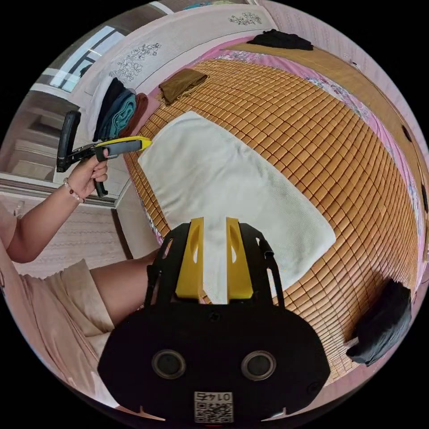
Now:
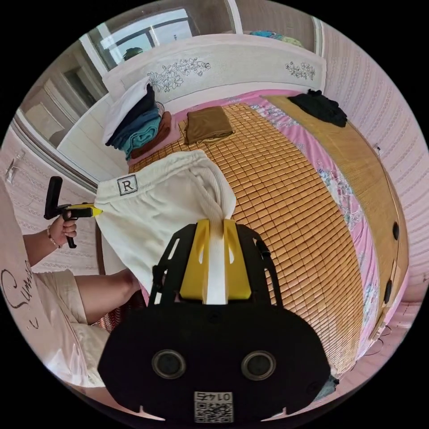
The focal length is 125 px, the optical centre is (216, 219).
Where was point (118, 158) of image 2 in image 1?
[114, 164]
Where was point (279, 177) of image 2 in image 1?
[271, 88]
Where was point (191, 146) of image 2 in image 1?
[174, 104]
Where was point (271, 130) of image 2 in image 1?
[244, 64]
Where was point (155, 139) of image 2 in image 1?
[136, 112]
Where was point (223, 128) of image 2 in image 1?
[196, 76]
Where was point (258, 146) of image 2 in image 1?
[237, 77]
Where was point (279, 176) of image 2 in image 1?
[270, 88]
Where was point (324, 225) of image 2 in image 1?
[339, 118]
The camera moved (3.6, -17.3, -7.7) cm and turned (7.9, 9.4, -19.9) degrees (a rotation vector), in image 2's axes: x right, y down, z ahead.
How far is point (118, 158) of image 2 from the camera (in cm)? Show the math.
In image 1: (114, 164)
Lens distortion: too large to triangulate
Depth by eye ≈ 97.9 cm
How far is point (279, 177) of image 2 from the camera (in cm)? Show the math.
In image 1: (271, 88)
Lens distortion: too large to triangulate
Depth by eye ≈ 45.0 cm
